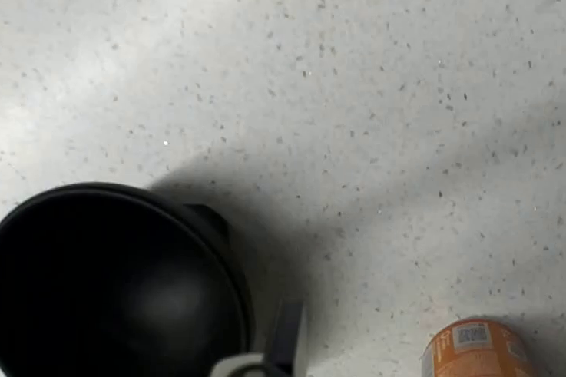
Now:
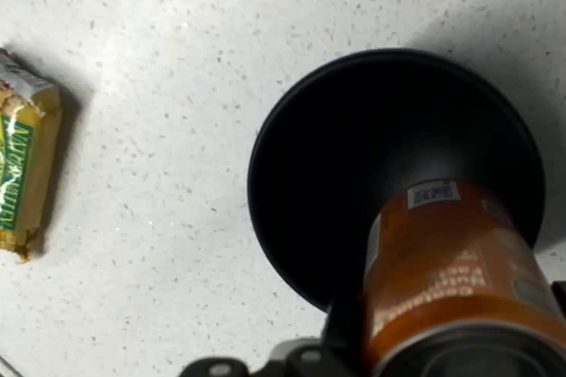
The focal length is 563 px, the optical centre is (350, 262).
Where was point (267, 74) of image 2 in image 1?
[45, 179]
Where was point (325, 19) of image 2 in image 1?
[100, 138]
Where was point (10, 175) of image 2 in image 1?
out of view
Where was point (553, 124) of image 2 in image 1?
[306, 259]
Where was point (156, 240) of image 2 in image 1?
out of view
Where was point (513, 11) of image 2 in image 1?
[267, 157]
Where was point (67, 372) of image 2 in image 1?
out of view
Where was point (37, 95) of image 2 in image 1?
out of view
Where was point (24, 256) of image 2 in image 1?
out of view
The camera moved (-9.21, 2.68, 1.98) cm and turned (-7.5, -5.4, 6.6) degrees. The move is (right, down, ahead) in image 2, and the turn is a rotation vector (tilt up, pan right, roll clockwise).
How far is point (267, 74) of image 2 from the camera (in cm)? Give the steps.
Same point in image 1: (45, 179)
Lens distortion: small
With the camera's turn undone = (45, 179) rotated by (7.5, 5.4, -6.6) degrees = (93, 140)
Shift in x = 93 − 267 = -174 px
Pixels from centre = 93 − 350 = -257 px
Depth = (focal length × move right − pixels from centre × move ahead) / shift = (563 × (-9.21) − (-257) × 1.98) / (-174) = (-5185.23 − (-508.86)) / (-174) = -4676.37 / (-174) = 26.9 cm
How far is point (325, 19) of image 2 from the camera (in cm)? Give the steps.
Same point in image 1: (100, 138)
Lens distortion: small
With the camera's turn undone = (100, 138) rotated by (7.5, 5.4, -6.6) degrees = (137, 91)
Shift in x = 137 − 325 = -188 px
Pixels from centre = 137 − 350 = -213 px
Depth = (focal length × move right − pixels from centre × move ahead) / shift = (563 × (-9.21) − (-213) × 1.98) / (-188) = (-5185.23 − (-421.74)) / (-188) = -4763.49 / (-188) = 25.3 cm
